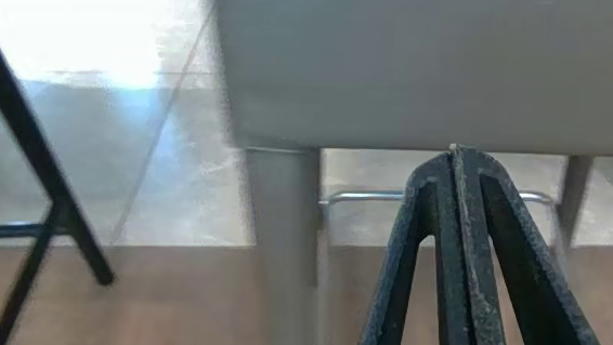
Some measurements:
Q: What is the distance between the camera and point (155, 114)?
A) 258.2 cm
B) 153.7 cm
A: B
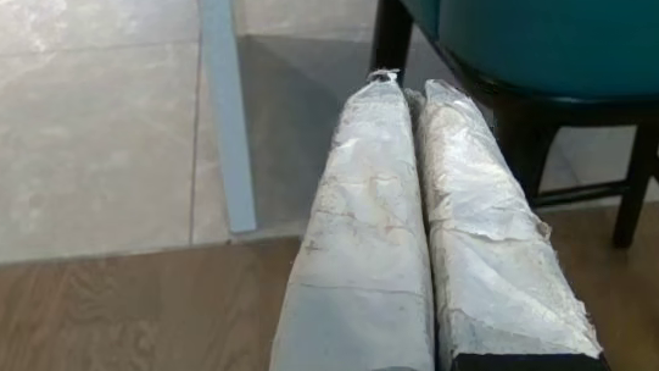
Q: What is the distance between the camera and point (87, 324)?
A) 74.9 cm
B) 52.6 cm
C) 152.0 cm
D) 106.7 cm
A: D
